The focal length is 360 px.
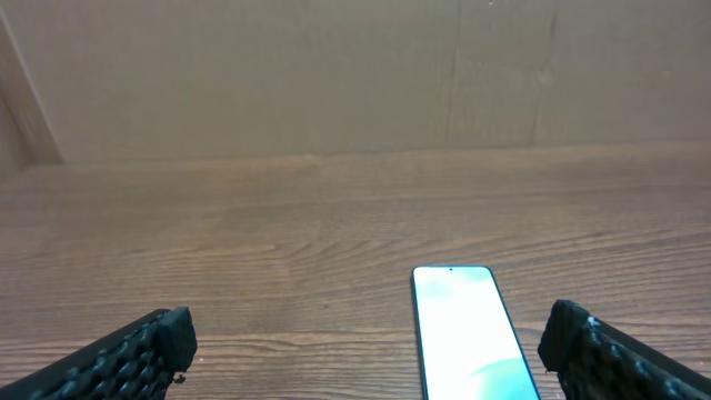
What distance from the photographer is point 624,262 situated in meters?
0.357

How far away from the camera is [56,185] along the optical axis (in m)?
0.559

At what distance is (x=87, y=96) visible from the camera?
57.6 centimetres

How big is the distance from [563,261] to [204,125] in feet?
1.812

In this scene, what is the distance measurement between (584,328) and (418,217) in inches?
14.41

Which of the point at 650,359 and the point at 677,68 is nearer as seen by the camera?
the point at 650,359

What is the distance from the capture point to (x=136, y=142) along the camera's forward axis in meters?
0.614

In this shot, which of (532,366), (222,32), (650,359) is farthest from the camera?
(222,32)

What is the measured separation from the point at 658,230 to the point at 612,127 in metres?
0.279

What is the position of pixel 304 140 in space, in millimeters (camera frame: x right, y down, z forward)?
(-87, -102, 615)

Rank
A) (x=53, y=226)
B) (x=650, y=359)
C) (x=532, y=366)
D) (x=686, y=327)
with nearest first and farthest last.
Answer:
(x=650, y=359)
(x=532, y=366)
(x=686, y=327)
(x=53, y=226)

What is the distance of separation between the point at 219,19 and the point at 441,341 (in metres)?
0.524

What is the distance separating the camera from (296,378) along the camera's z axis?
0.264 m

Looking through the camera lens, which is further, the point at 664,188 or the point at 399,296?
the point at 664,188

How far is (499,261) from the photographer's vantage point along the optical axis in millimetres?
366

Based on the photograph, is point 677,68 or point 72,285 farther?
point 677,68

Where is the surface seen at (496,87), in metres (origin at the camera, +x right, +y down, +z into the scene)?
(0.224, -0.182, 0.576)

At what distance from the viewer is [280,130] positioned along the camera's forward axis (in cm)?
60.6

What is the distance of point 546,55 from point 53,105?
2.591ft

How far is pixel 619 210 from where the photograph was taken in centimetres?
43.8

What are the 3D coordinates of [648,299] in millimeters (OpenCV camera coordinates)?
(258, 87, 315)

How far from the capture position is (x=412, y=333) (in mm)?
294

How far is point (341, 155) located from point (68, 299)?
0.408 metres
